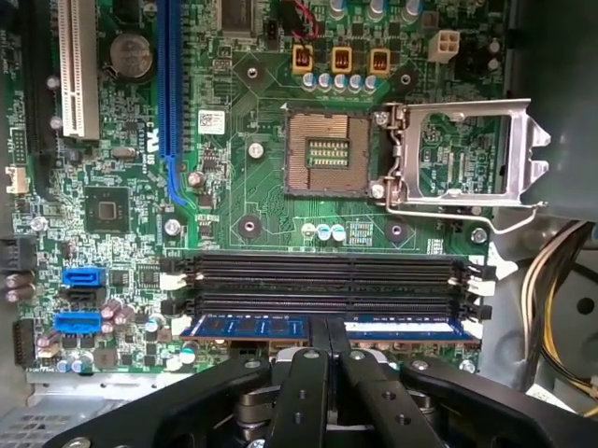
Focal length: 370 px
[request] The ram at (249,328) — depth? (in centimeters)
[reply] 17.6 cm
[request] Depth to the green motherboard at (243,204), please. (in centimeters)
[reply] 18.7 cm
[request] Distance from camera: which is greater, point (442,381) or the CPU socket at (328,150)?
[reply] the CPU socket at (328,150)
